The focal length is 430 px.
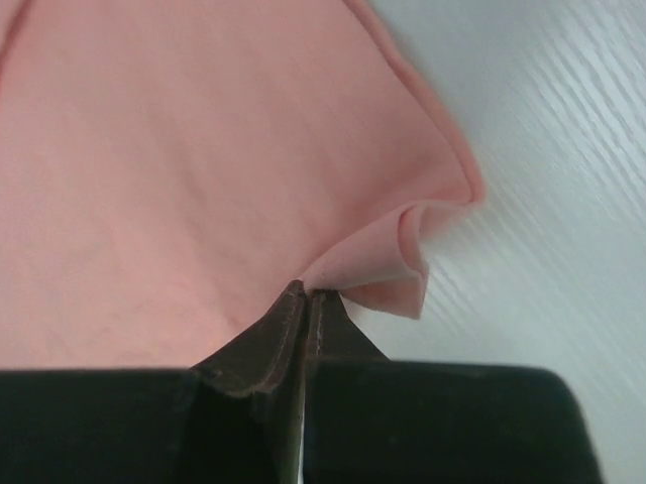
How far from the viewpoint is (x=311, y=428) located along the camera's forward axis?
31mm

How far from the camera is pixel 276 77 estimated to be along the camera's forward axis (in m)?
0.148

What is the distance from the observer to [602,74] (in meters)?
0.118

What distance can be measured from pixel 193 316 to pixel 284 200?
0.276 feet

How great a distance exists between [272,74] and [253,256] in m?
0.074

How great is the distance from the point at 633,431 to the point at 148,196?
0.704ft

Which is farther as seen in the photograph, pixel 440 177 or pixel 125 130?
pixel 125 130

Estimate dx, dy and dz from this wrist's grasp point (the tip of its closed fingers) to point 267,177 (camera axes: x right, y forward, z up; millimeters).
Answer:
(-15, 16, 42)

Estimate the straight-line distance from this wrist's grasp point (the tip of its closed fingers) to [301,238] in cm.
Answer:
3.0

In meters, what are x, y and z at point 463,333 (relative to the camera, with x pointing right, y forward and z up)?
(0.054, 0.167, -0.035)

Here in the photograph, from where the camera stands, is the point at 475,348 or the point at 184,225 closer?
the point at 475,348

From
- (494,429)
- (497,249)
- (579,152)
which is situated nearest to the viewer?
(494,429)

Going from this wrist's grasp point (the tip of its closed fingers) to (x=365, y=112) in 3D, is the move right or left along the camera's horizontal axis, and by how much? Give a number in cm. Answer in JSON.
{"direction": "right", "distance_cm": 2.0}

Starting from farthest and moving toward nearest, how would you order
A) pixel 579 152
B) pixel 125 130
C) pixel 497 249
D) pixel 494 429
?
pixel 125 130
pixel 497 249
pixel 579 152
pixel 494 429

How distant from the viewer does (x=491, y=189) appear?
0.461ft

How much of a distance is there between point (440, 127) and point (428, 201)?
24 mm

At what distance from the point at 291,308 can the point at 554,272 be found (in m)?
0.092

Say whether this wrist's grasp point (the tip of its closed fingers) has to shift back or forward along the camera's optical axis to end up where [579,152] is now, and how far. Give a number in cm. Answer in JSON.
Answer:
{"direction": "back", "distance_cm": 2.2}

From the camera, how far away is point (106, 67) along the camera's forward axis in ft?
0.553

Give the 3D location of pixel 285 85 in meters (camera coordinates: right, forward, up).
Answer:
(-0.013, 0.148, 0.054)

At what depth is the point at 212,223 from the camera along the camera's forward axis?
18.4 cm

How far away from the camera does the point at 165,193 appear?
0.186 metres

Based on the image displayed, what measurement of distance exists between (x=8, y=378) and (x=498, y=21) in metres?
0.135

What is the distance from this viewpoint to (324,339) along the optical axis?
91 millimetres

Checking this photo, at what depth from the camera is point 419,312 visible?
15.7cm

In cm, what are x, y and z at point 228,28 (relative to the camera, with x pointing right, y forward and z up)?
(-3.2, 14.6, 7.3)

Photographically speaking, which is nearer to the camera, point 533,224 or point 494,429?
point 494,429
